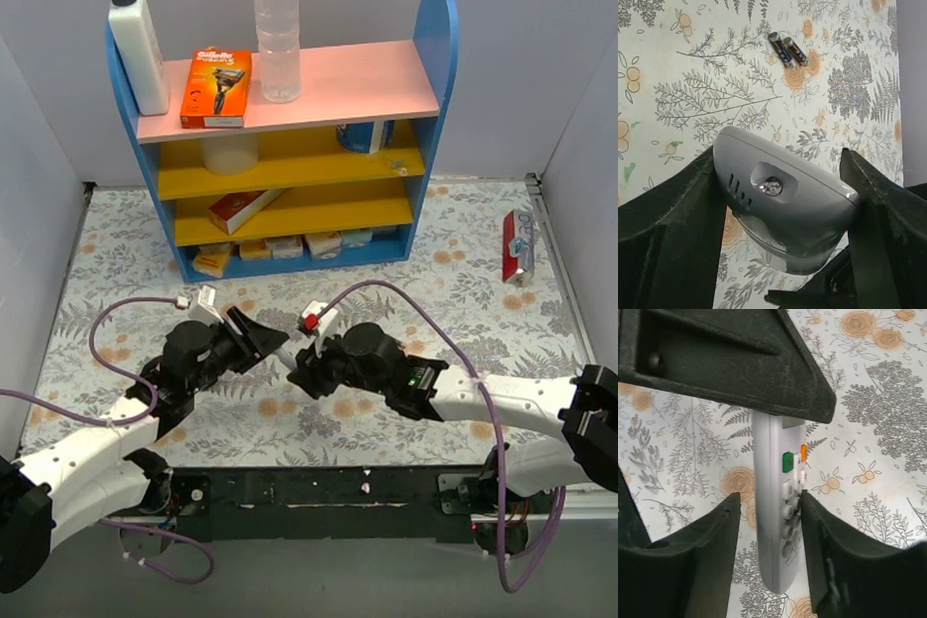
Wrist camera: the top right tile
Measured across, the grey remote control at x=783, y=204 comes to 1.5 inches.
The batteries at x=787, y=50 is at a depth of 15.2 inches.
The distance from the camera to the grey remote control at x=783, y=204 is 3.9 inches.
